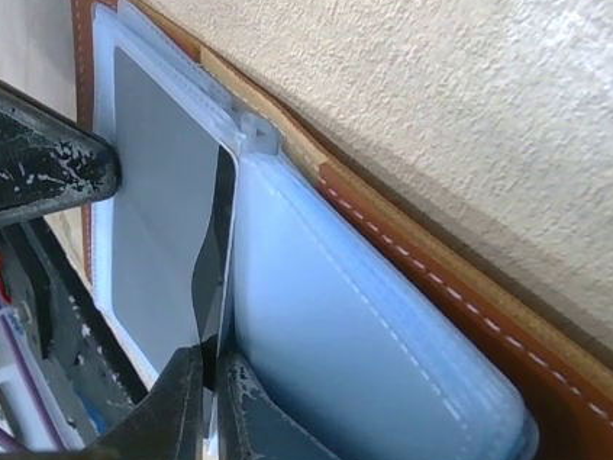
**Question:** Depth to the surface at <300, 52>, please.
**Answer:** 10.3 cm

**Question:** How far would I have to move to get from the surface at <87, 272> to the surface at <412, 273> in a straight line?
**Answer:** 18.2 cm

**Question:** How long would a straight line from the surface at <300, 52> to the surface at <2, 366> be?
**Answer:** 53.6 cm

**Question:** How far back from the lens is the surface at <236, 433>?
**Answer:** 8.9 cm

**Question:** In terms of distance to the camera, which is greater: the surface at <2, 366> or the surface at <561, 248>?
**Answer:** the surface at <2, 366>

**Question:** Can you tell me which is farther away, the surface at <87, 272> or the surface at <412, 273>?
**Answer:** the surface at <87, 272>

**Question:** Give the 3D distance separating the surface at <518, 379> and the surface at <236, 433>.
**Answer:** 3.9 cm

**Question:** In this picture, how far from the camera is the surface at <518, 379>?
**Answer:** 8.5 cm

